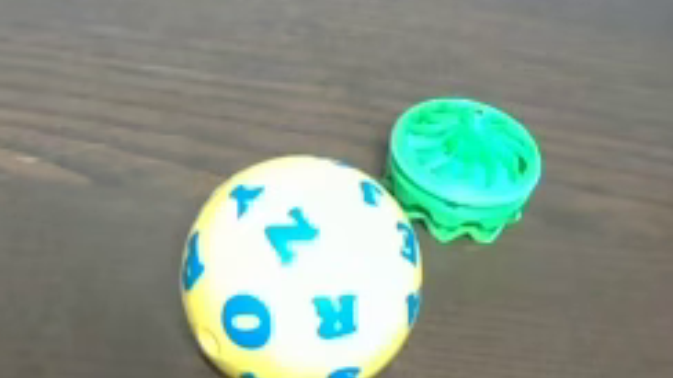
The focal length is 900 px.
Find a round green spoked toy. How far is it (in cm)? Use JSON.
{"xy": [467, 161], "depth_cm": 30.4}
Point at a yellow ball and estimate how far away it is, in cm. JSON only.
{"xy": [302, 257], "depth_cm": 21.7}
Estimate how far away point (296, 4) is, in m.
0.399
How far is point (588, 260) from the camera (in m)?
0.309
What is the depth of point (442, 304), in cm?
29.0
